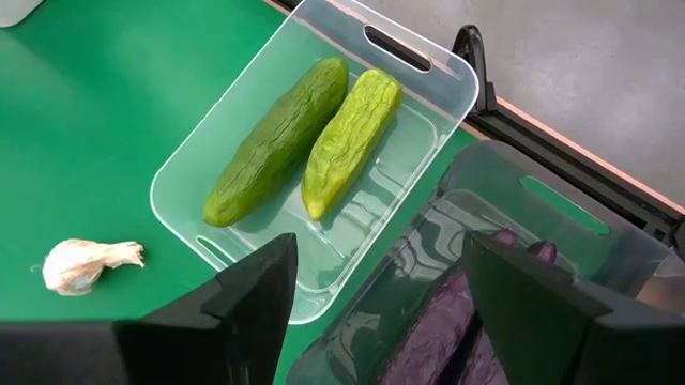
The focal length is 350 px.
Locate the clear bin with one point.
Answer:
[417,64]

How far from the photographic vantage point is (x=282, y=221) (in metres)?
0.29

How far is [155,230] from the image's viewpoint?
30.1 centimetres

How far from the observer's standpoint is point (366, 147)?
0.25 m

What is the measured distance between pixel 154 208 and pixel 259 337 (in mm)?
170

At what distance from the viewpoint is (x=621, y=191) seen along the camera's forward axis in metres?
0.25

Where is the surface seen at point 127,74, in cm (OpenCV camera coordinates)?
(-21.3, -11.6, 34.4)

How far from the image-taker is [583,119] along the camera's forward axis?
0.32 m

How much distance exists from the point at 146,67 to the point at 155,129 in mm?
71

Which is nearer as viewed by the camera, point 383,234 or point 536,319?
point 536,319

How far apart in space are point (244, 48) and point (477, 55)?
21.5 centimetres

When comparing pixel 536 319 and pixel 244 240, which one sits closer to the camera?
pixel 536 319

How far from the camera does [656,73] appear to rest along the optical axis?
320 mm

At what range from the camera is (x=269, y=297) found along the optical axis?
8.1 centimetres

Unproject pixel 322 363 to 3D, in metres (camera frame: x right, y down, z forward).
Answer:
(-0.014, 0.130, 0.259)

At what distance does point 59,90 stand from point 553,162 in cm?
45.9

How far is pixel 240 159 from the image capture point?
25.9 centimetres
